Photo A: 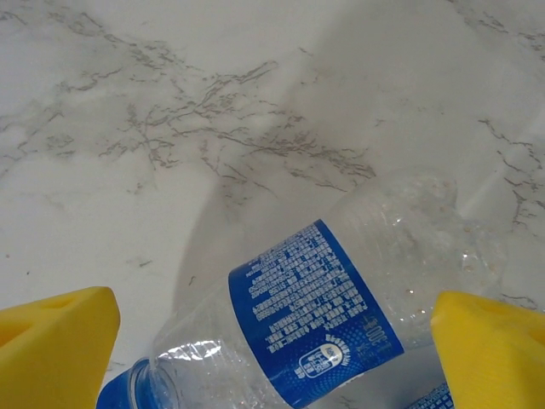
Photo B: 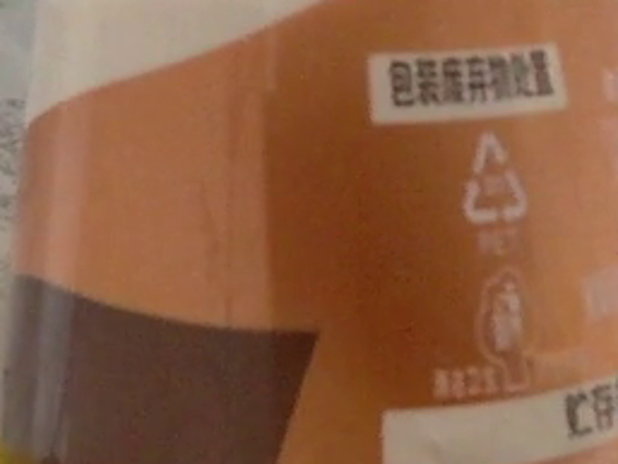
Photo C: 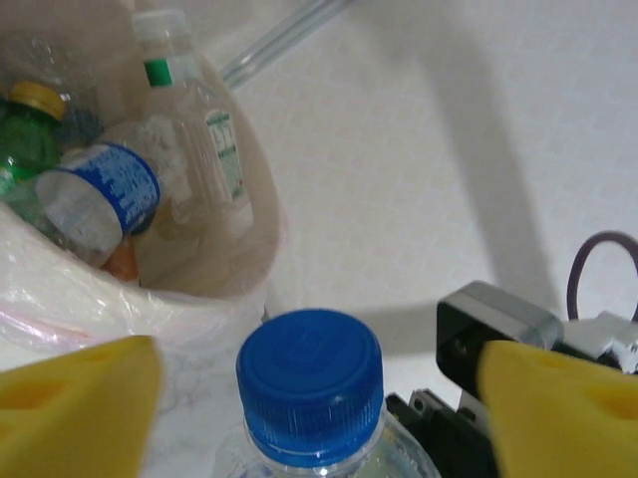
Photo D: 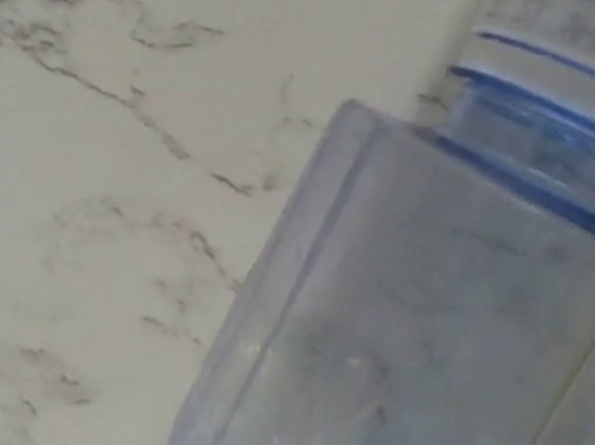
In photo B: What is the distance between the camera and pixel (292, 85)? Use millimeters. 56
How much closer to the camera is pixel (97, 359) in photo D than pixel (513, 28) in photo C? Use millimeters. 463
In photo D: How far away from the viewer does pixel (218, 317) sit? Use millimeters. 148
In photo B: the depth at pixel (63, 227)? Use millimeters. 62
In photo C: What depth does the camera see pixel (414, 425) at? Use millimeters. 189
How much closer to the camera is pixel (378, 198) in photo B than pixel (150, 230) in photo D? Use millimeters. 95
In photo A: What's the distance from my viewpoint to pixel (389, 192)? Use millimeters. 158
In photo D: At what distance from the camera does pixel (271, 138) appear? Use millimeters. 141
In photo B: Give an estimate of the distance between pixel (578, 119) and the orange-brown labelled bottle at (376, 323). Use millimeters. 18
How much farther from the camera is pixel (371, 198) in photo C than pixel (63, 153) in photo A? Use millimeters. 563
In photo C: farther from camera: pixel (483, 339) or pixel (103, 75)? pixel (103, 75)
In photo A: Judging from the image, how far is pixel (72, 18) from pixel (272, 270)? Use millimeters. 167
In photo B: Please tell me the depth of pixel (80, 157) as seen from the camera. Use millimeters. 62
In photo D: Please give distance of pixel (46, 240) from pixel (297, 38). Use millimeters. 69
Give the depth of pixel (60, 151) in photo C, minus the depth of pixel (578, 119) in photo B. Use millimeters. 230
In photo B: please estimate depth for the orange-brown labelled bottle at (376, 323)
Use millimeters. 56
